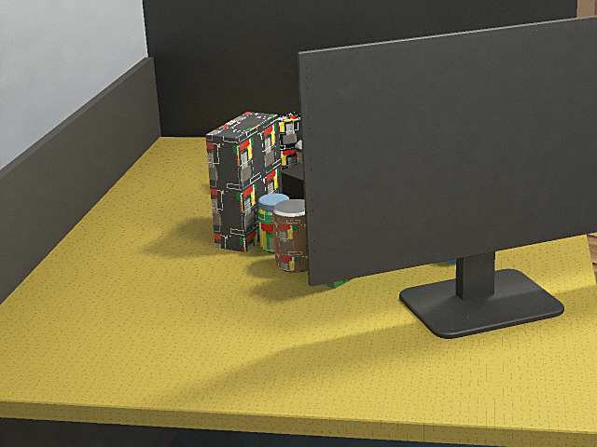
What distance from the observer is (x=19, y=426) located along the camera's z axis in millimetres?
1796

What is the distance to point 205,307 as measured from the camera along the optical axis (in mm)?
1671

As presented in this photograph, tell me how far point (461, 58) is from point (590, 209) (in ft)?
1.16

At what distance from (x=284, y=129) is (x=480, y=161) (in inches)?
25.26

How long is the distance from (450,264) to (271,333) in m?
0.38

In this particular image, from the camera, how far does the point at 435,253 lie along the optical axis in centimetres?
156.9

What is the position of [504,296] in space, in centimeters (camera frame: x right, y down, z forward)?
(32.4, 11.6, 163.5)

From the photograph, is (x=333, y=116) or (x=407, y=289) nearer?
(x=333, y=116)

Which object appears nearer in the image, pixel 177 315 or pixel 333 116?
pixel 333 116

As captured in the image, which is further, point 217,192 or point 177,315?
point 217,192

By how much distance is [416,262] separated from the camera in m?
1.56

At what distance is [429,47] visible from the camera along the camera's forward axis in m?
1.45

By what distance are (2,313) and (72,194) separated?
381mm

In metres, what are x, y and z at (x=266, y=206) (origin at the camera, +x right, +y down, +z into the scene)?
(-0.057, -0.030, 1.821)

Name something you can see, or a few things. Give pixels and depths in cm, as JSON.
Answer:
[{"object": "can", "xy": [290, 236], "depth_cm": 174.8}, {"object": "box", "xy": [242, 176], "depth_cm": 181.6}]

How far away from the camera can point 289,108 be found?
248.8cm

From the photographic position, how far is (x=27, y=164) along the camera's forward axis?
5.928ft

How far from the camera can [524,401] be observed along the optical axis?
4.500 ft
